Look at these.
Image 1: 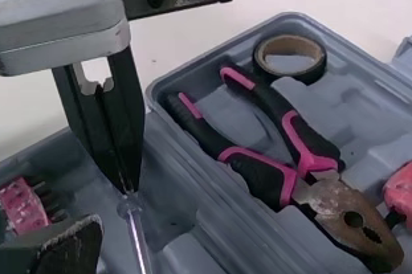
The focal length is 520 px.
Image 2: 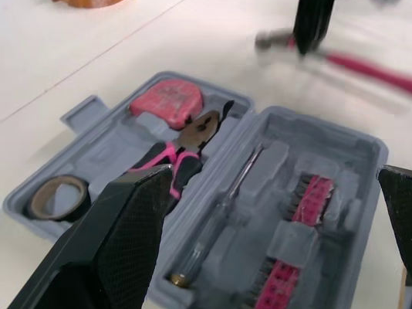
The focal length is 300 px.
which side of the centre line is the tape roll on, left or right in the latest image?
Left
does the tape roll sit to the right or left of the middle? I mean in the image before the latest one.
Right
